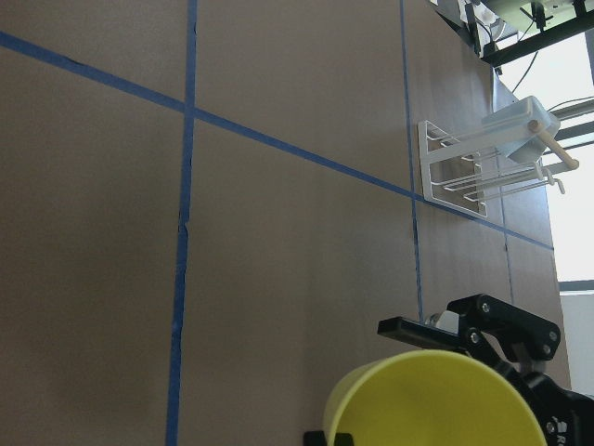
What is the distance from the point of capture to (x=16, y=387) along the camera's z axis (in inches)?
10.14

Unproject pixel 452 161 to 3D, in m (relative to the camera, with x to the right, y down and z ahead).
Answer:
(0.282, -0.117, 0.786)

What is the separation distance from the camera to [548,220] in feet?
4.03

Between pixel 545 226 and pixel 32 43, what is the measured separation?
1.27 m

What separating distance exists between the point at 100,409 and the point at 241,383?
122 mm

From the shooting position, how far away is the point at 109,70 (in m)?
0.33

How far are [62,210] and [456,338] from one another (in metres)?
0.27

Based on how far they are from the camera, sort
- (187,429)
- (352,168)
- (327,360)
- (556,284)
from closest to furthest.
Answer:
(187,429) → (327,360) → (352,168) → (556,284)

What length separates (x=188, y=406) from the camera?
33.7cm

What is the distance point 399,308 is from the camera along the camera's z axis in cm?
58.2

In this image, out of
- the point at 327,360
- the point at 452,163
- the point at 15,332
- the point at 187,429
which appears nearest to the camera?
the point at 15,332

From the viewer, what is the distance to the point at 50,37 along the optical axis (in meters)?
0.30

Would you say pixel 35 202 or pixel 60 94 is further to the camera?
pixel 60 94

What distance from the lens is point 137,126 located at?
0.34 metres

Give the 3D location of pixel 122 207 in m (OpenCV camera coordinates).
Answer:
(-0.131, -0.013, 0.323)

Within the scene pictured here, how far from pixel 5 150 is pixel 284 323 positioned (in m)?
0.27

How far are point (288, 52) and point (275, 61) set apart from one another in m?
0.03

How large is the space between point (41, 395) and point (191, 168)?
199mm

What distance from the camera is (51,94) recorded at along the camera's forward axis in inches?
11.72

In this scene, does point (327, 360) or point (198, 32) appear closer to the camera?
point (198, 32)

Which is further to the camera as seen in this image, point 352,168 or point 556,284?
point 556,284

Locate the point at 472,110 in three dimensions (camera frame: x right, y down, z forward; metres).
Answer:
(0.370, -0.243, 0.910)

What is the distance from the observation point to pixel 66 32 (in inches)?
12.25
